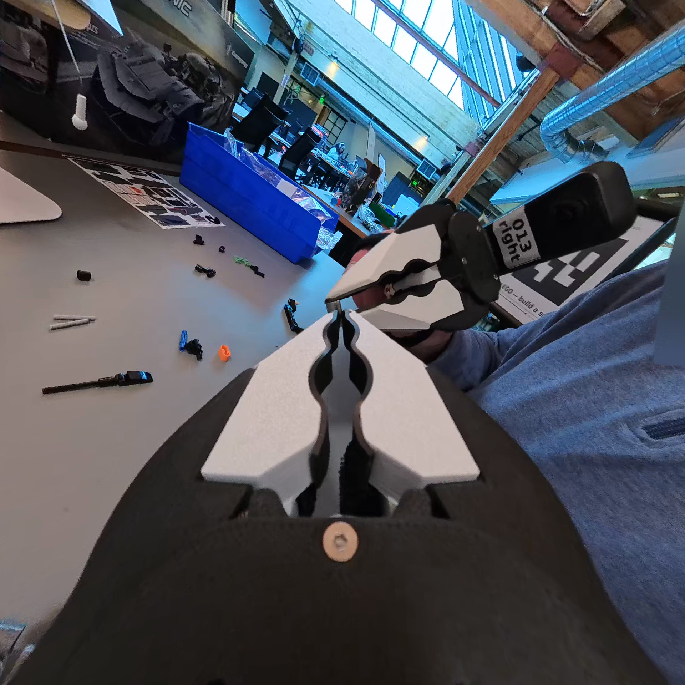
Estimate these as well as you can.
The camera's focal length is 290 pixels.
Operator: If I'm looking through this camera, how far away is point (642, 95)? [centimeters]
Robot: 293.5
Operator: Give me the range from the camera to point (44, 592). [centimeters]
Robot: 12.3
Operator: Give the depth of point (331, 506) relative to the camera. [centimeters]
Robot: 23.4
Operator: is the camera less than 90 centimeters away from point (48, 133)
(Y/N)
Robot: Y
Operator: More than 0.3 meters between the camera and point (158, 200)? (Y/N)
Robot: Y
